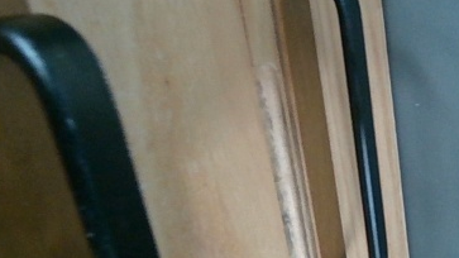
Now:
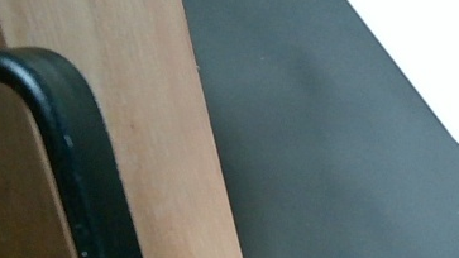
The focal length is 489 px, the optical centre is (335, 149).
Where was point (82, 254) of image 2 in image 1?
on the gripper
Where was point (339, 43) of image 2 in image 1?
out of view
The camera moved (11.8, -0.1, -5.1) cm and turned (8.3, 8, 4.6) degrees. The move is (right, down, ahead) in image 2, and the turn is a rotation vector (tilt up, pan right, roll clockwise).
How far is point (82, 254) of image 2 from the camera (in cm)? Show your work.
Match in image 1: it moves with the camera, so can't triangulate
Depth by eye ≈ 10.0 cm
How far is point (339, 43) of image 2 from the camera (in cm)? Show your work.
Match in image 1: out of view, so can't triangulate
Depth by eye ≈ 36.4 cm
